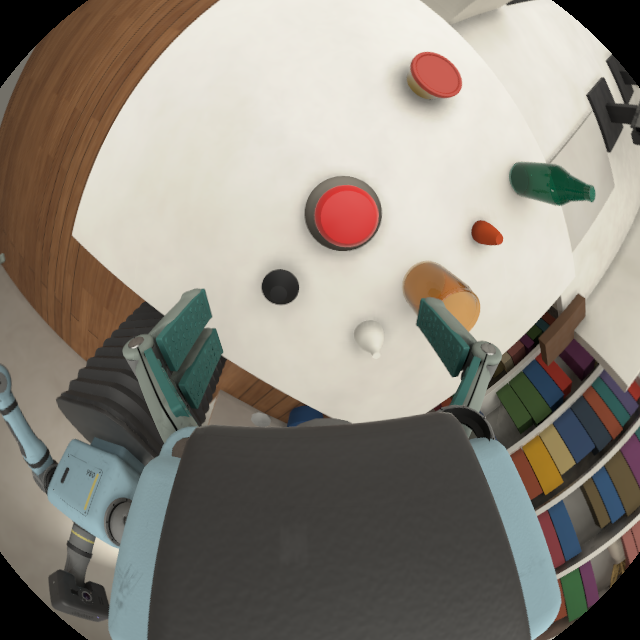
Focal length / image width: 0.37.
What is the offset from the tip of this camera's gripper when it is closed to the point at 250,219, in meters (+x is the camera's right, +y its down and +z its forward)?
(-0.103, -0.150, 0.196)

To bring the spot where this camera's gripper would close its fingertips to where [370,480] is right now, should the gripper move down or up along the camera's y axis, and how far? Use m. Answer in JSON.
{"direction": "down", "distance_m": 0.016}

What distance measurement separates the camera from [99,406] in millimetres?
315

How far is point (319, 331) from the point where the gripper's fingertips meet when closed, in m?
0.31

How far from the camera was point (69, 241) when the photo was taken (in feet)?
3.38

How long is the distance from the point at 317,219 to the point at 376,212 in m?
0.08

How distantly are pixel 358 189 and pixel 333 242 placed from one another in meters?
0.08

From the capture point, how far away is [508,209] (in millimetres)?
317

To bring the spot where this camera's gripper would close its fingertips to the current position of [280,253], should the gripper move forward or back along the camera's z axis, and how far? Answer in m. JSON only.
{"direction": "forward", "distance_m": 0.228}

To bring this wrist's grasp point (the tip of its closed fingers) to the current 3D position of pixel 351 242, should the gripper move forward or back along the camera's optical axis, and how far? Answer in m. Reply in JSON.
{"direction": "forward", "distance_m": 0.174}

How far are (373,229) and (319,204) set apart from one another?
80mm

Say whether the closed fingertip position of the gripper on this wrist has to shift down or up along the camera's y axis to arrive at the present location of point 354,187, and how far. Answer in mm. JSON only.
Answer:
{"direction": "up", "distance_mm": 169}

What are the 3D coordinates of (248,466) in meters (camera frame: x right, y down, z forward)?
(-0.007, 0.013, 0.018)

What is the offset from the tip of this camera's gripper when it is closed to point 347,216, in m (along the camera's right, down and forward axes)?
(0.037, -0.131, 0.153)

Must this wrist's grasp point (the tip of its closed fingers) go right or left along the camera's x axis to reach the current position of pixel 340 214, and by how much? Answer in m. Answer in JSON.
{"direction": "right", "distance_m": 0.028}

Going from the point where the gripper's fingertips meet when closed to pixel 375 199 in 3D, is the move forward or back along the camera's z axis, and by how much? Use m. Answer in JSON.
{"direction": "forward", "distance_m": 0.179}

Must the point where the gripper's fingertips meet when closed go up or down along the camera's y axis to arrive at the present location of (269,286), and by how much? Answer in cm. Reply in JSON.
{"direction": "up", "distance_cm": 4.5}

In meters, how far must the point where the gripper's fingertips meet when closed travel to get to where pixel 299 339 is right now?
0.32

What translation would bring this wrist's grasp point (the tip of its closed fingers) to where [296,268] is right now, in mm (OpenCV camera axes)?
(-36, -81, 243)

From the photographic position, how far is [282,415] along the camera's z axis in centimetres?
201.1
